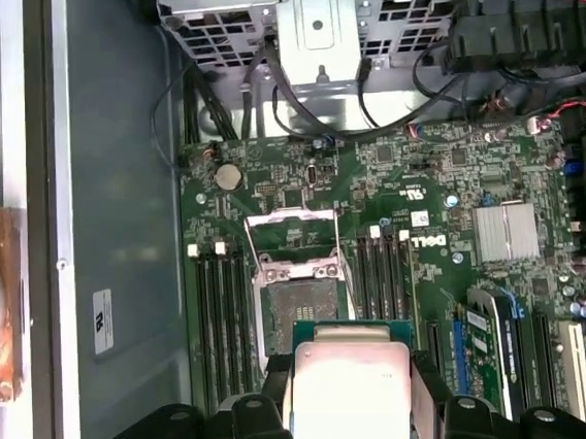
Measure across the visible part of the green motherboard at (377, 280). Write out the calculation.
Actual span ≈ 29.9 cm
Edge pixels: (186, 290), (573, 270)
Span in the image = √((573 − 186)² + (290 − 270)²) = 388 px
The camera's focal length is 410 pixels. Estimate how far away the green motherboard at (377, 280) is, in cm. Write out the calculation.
Distance from the camera = focal length × actual span ÷ span in the image = 410 × 29.9 ÷ 388 = 31.6 cm
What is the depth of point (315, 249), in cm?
31.7
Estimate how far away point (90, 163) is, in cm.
20.0
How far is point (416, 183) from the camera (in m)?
0.321
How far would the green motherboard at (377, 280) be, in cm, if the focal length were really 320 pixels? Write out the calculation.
Distance from the camera = focal length × actual span ÷ span in the image = 320 × 29.9 ÷ 388 = 24.7 cm
